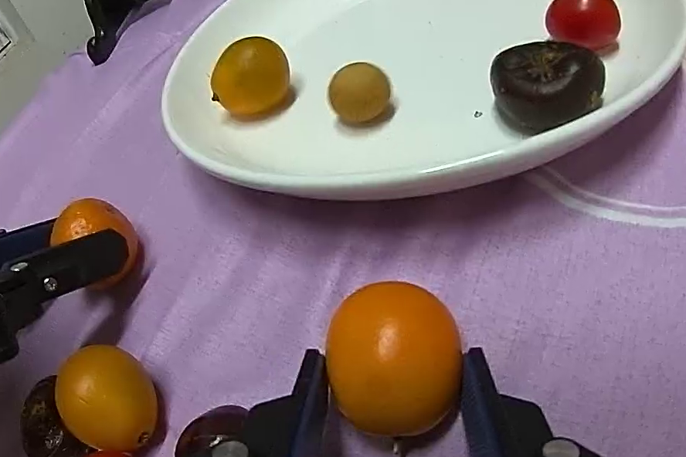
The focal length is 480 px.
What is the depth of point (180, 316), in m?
0.167
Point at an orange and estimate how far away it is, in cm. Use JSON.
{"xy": [395, 357], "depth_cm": 10.7}
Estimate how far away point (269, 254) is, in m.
0.173
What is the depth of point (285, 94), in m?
0.222
